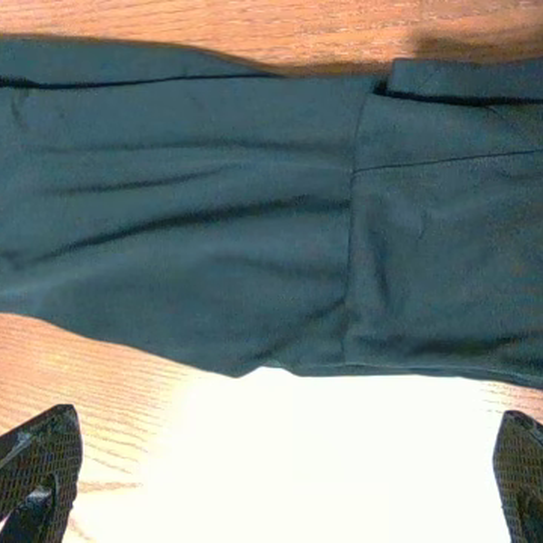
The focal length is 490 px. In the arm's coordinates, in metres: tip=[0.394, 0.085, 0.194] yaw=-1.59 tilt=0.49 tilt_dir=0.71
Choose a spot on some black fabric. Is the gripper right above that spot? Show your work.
Black fabric: pixel (243, 219)
Where the gripper would land: (402, 310)
Error right in the image ≈ -0.098 m
Error up in the image ≈ 0.050 m
Image right, in the arm's axes = (cos(yaw), sin(yaw)) = (cos(-1.59), sin(-1.59)) = (-0.019, -1.000)
Image up, in the arm's axes = (-sin(yaw), cos(yaw)) = (1.000, -0.019)
Move = error right * image right + error up * image up = -0.098 * (-0.019, -1.000) + 0.050 * (1.000, -0.019) = (0.052, 0.097) m
Target = tip + move = (0.394, 0.085) + (0.052, 0.097) = (0.446, 0.182) m
Length of the move = sqrt(0.052^2 + 0.097^2) = 0.110 m
Lined up (within 0.02 m)? 0.110 >= 0.02, so no
